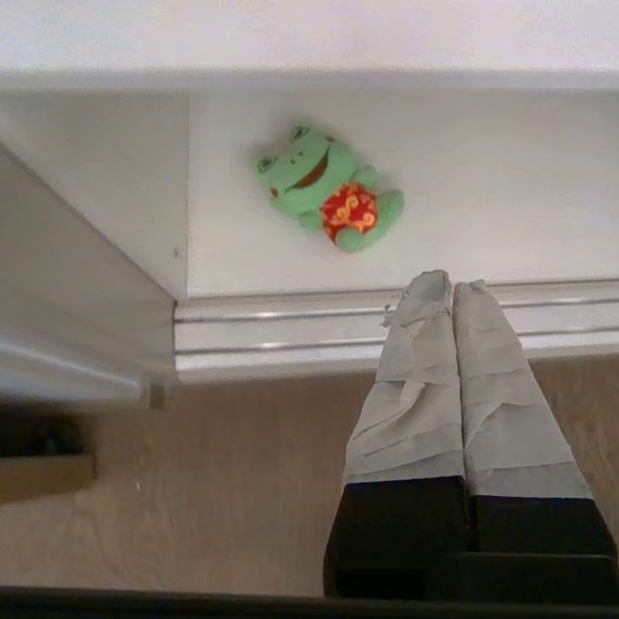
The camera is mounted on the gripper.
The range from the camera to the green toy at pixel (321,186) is 72.6 cm.
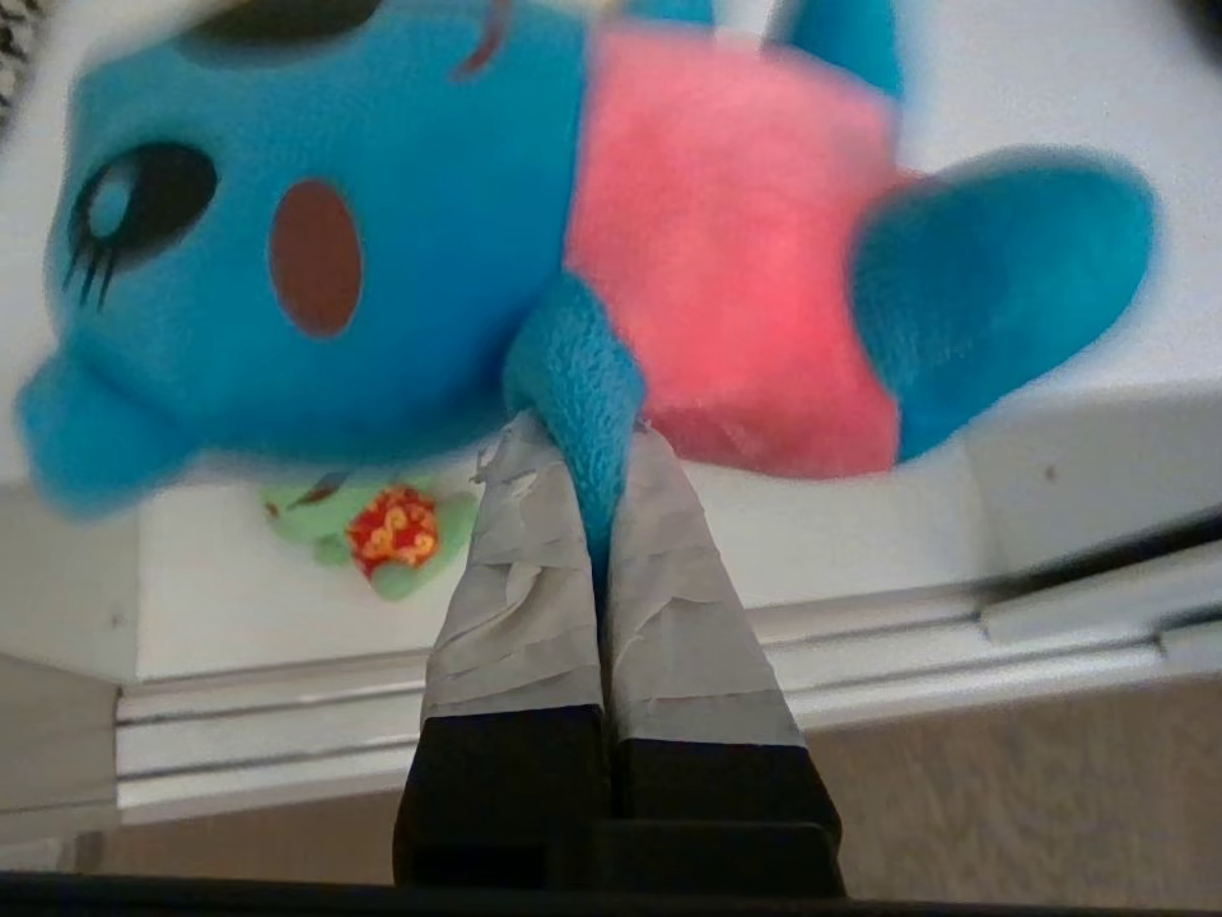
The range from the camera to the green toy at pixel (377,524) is 67.7 cm.
